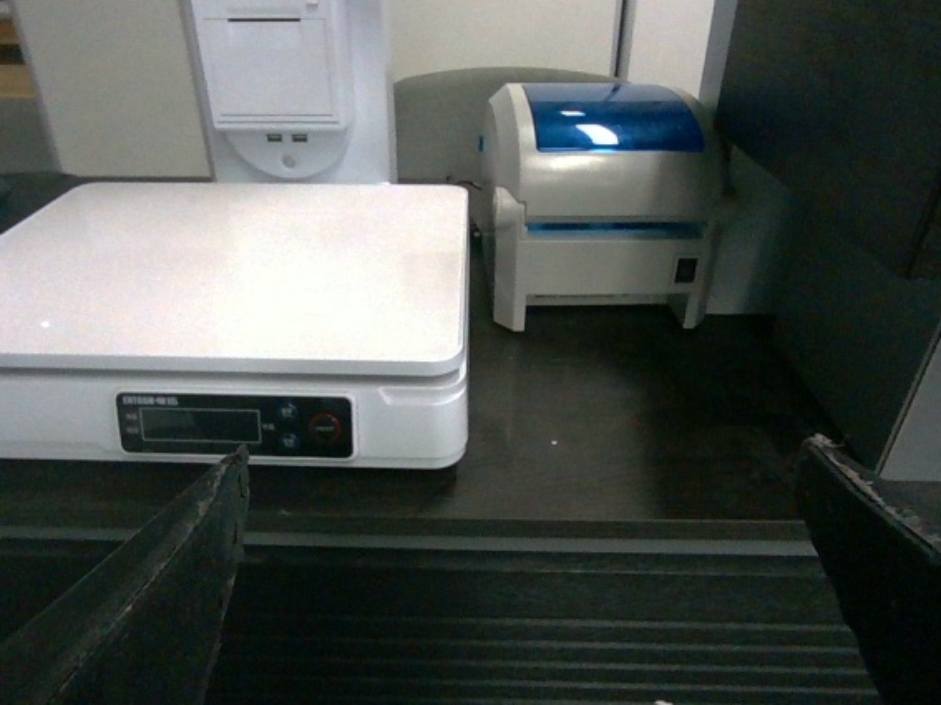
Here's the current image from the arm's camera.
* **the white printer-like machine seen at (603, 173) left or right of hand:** right
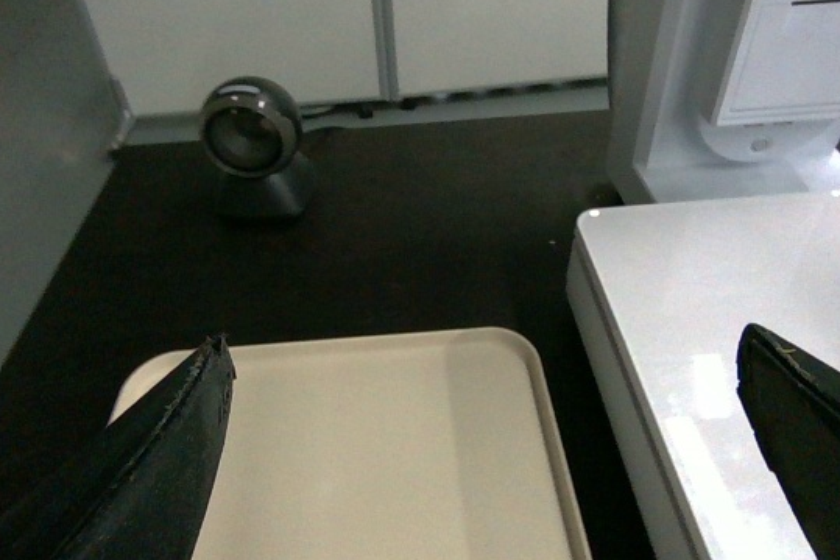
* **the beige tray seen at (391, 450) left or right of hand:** left
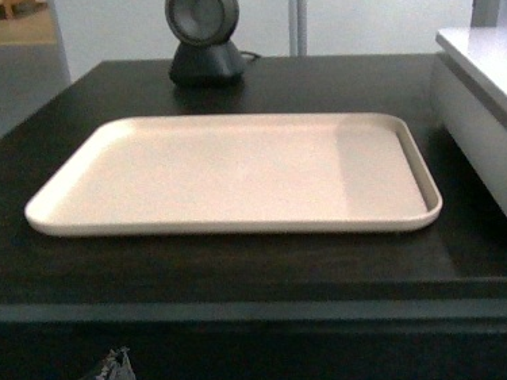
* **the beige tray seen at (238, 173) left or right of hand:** left
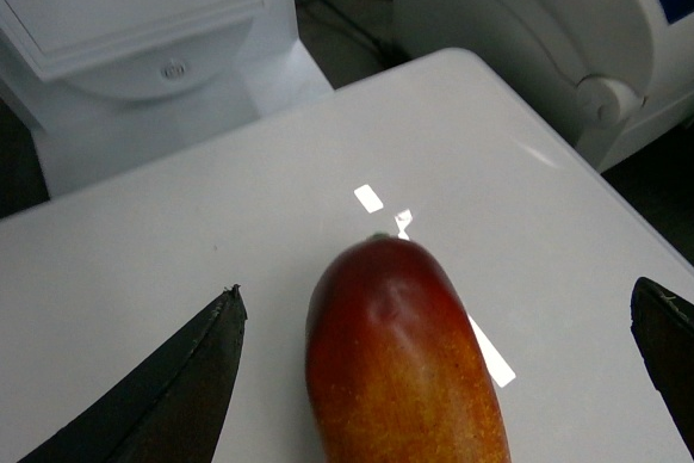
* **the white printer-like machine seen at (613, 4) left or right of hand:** right
